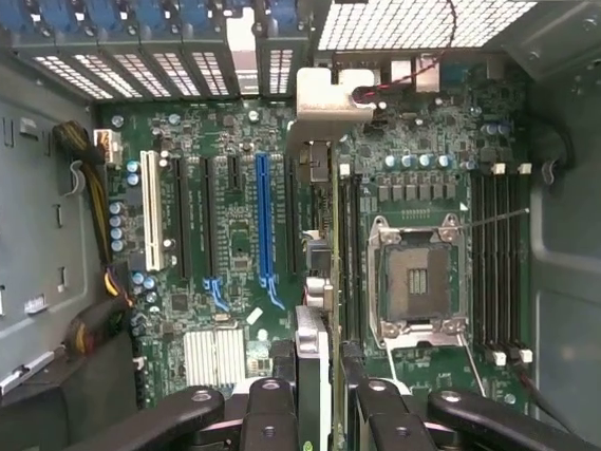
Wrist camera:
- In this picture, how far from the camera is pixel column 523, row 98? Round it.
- Roughly 32 centimetres from the viewpoint.
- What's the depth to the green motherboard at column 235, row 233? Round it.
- I'd estimate 31 centimetres.
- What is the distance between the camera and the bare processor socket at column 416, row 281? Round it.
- Around 32 centimetres.
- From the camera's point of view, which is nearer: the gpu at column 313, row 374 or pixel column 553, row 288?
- The gpu at column 313, row 374 is in front.
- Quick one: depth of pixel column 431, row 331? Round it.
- It's about 32 centimetres away.
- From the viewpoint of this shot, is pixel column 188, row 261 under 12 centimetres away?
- No
